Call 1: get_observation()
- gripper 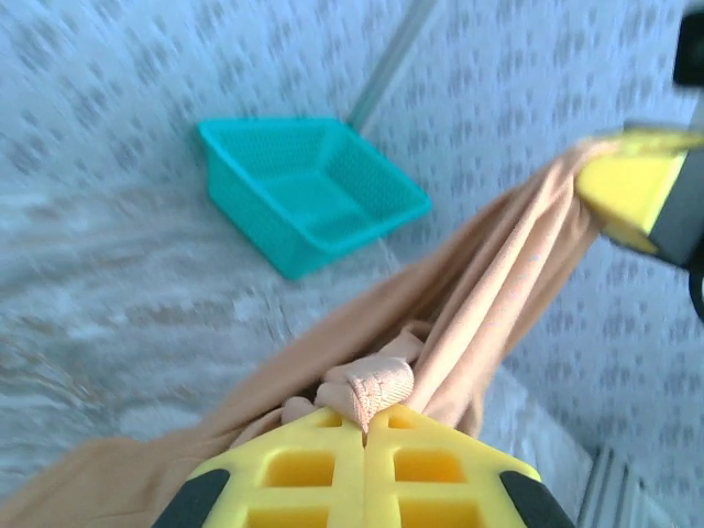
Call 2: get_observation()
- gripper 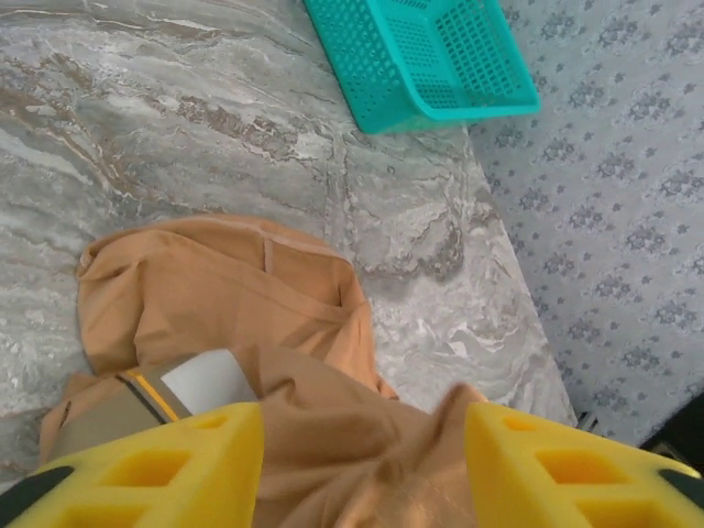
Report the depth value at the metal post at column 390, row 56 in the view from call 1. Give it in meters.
Depth: 0.779 m.
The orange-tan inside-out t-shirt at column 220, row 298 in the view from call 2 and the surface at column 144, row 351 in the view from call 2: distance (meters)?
Around 0.074 m.
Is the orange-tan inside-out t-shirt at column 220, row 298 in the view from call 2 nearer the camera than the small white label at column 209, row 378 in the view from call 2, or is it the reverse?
Should be the small white label.
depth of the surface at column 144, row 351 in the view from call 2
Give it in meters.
0.273 m.
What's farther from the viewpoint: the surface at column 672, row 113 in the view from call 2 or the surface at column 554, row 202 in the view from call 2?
The surface at column 554, row 202 in the view from call 2 is the more distant one.
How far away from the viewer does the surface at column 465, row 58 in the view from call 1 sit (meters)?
Somewhere near 0.725 m.
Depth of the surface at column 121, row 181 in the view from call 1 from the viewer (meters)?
Depth: 0.577 m.
